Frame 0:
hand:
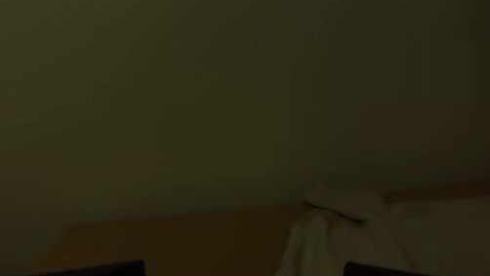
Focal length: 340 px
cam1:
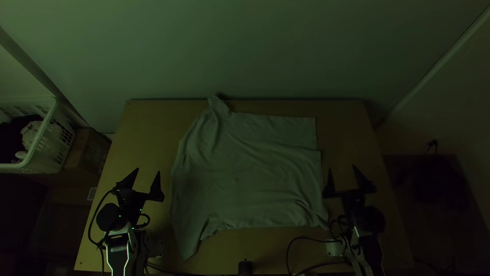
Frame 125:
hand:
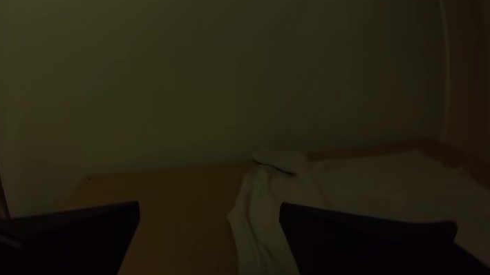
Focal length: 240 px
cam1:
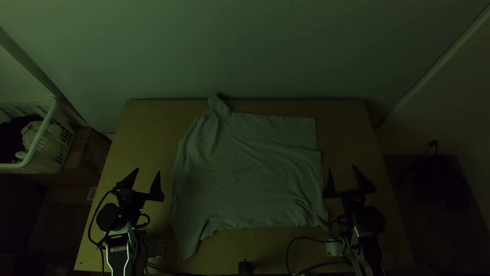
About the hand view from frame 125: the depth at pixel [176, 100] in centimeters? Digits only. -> 54.5
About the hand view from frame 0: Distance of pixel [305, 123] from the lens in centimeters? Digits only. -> 60.2
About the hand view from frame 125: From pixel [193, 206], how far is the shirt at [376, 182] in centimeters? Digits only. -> 37.2
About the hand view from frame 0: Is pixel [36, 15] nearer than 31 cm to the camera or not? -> nope
